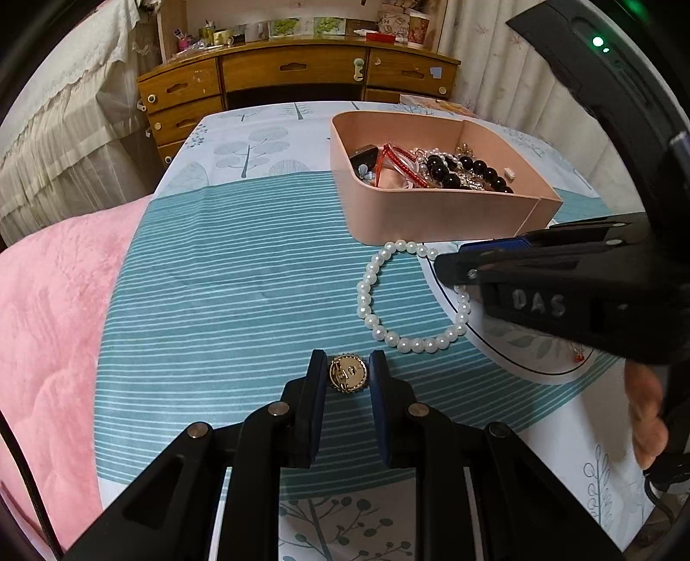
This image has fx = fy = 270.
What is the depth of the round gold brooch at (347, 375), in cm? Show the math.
Physical size ≈ 1.9 cm
Edge pixels: (346, 354), (349, 393)
Size in pixels = √((349 − 346)² + (393 − 354)²) = 39 px
Depth = focal length × physical size / size in pixels = 270 × 1.9 / 39 = 13.2 cm
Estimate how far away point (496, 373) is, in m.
0.13
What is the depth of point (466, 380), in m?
0.13
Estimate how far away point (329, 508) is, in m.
0.09
